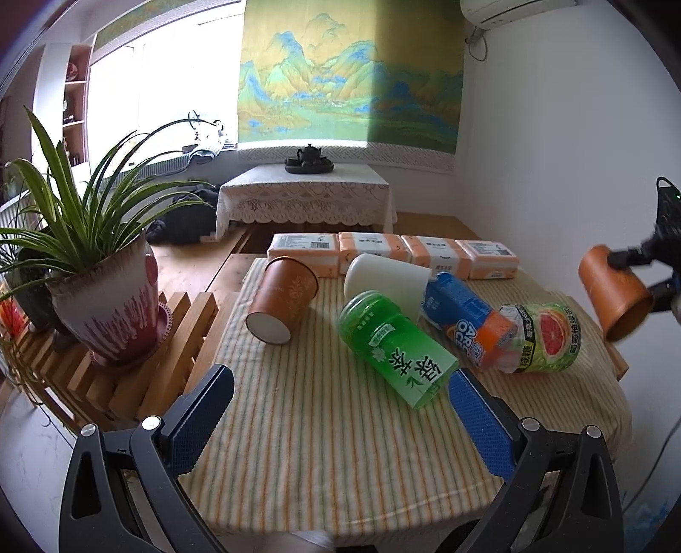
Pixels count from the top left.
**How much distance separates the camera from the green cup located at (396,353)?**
That's 223 millimeters.

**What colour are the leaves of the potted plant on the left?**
The leaves of the potted plant are green.

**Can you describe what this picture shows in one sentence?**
A two-jawed gripper reaches over a striped cloth-covered table holding cups, drink containers and a row of packs, with a potted plant to the left and another gripper holding a cup on the right.

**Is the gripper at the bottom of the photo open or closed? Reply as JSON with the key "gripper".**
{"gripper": "open"}

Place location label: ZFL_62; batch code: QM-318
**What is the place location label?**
ZFL_62

